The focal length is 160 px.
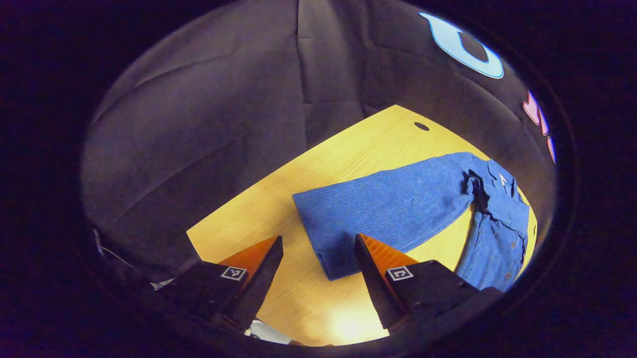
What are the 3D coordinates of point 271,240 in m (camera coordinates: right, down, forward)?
(-0.041, 0.056, 0.124)

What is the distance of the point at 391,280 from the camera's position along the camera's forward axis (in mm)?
63

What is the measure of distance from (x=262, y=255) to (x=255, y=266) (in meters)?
0.017

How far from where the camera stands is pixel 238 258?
9.0 centimetres

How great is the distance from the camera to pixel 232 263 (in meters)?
0.083

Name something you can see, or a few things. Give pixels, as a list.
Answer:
- tabletop (348, 149)

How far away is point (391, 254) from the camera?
0.096 m

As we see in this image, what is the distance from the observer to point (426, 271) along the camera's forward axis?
0.202 feet

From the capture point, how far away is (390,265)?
83 millimetres

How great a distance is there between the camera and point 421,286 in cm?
5.1

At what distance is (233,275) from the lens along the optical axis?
0.209 ft

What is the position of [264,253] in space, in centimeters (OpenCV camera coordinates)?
(-4.1, 6.0, 10.2)

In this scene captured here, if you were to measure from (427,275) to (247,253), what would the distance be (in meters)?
0.120
